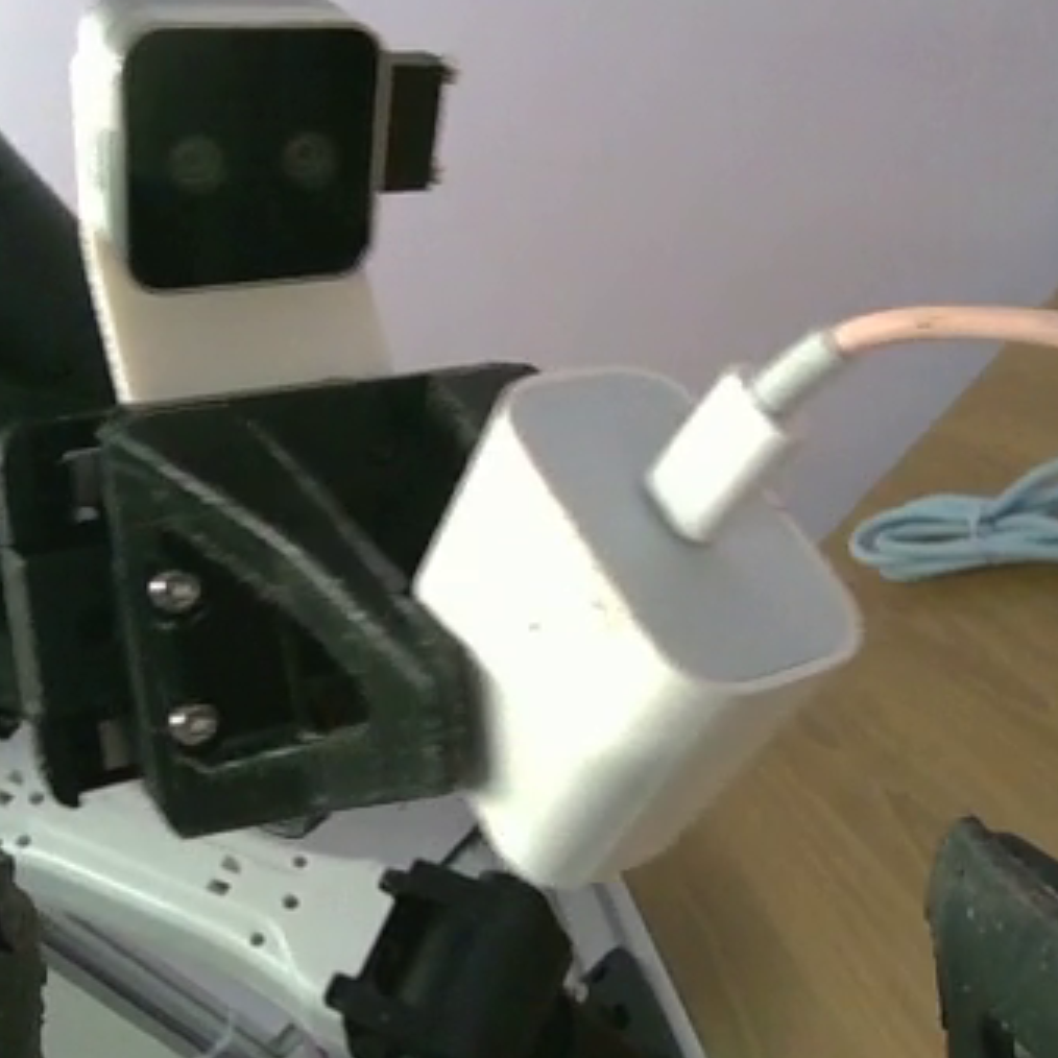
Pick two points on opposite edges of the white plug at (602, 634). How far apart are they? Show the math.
True span ≈ 4.3 cm
Edges: (470, 471), (725, 784)
Apparent span = sqrt((725 - 470)^2 + (784 - 471)^2) = 404 px
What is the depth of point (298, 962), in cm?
45.6
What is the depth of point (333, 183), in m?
0.198
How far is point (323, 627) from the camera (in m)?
0.150
